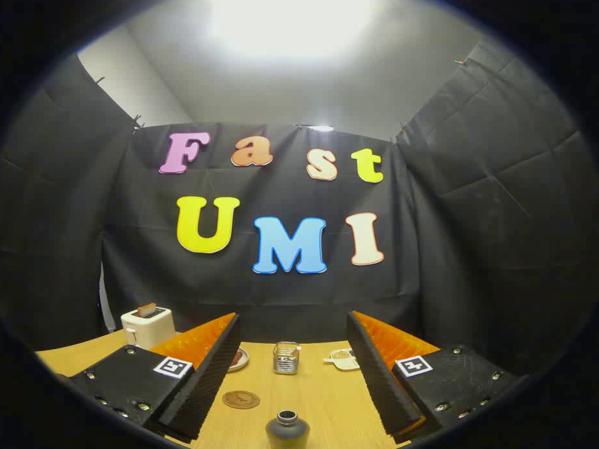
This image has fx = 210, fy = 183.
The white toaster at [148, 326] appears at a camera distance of 453mm.
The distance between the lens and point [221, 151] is 1082mm.
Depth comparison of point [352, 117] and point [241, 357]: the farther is point [352, 117].
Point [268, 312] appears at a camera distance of 849mm.
